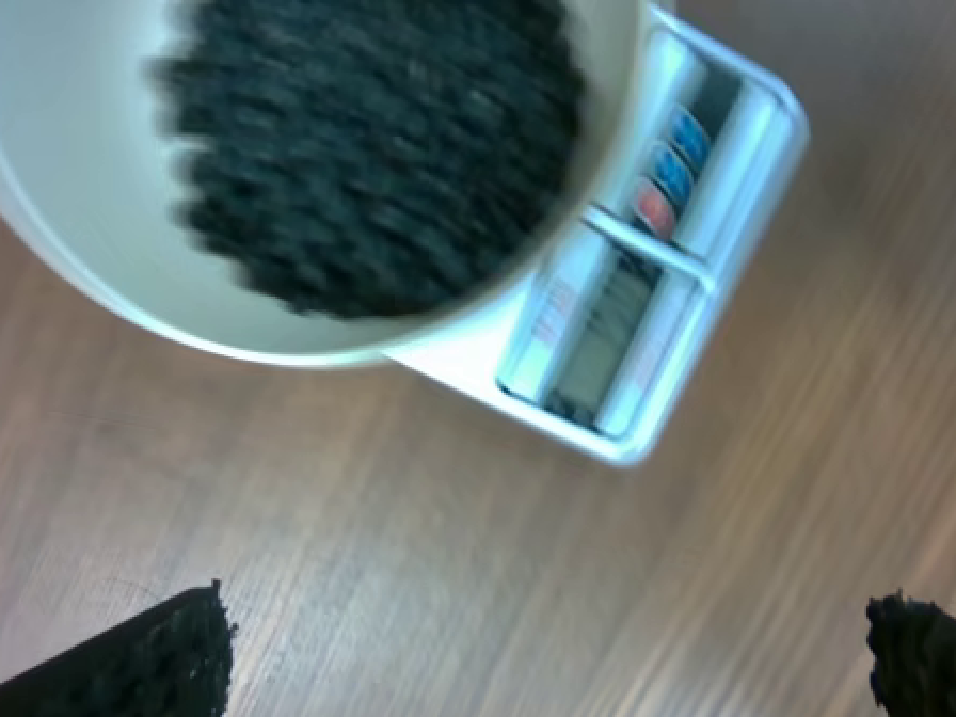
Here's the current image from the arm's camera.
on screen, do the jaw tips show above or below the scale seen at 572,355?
below

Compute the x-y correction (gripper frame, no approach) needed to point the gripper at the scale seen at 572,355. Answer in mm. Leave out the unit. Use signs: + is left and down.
[-3, 30]

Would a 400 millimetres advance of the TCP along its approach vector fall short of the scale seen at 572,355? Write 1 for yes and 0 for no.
0

